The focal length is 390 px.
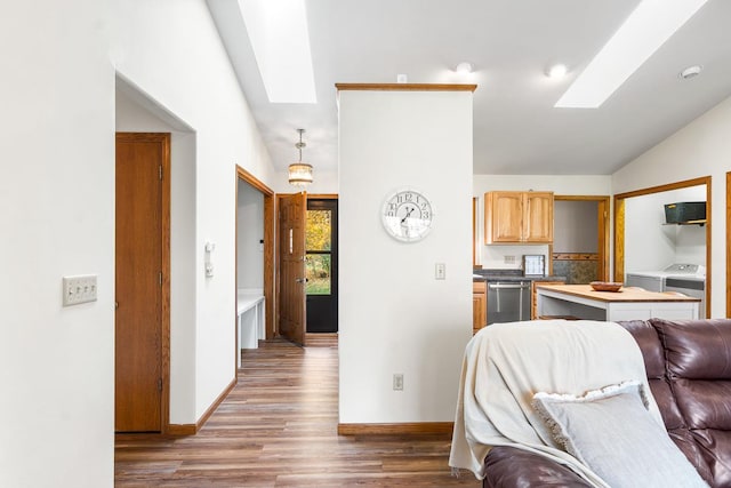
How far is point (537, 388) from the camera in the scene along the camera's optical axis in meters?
1.64

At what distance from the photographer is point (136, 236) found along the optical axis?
2.82 m

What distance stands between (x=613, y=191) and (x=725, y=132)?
1778 mm

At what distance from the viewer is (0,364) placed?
50.5 inches

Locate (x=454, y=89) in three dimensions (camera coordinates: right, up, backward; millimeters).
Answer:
(644, 1122, -2838)

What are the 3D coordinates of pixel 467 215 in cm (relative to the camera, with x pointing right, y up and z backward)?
(75, 21, -287)

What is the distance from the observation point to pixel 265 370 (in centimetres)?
428

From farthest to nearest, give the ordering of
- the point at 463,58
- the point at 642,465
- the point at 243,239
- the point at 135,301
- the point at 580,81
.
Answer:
1. the point at 243,239
2. the point at 580,81
3. the point at 463,58
4. the point at 135,301
5. the point at 642,465

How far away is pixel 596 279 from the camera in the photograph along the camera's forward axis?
681cm

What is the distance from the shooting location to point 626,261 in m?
6.11

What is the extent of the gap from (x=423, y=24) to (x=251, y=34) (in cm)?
151

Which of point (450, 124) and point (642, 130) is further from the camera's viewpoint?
point (642, 130)

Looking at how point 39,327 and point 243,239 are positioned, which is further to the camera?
point 243,239

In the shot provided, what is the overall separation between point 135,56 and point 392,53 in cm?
224

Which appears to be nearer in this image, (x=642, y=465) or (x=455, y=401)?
(x=642, y=465)

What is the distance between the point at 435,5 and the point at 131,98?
7.64 feet

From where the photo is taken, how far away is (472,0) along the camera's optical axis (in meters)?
3.03

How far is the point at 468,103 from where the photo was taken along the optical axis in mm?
2859

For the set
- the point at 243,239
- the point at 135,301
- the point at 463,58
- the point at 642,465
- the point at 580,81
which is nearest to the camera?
the point at 642,465

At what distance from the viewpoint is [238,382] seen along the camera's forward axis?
3920mm

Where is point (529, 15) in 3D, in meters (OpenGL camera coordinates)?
(1.33, 1.85, -3.17)

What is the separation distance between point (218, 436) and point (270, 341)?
278 centimetres

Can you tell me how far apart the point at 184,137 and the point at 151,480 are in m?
2.24
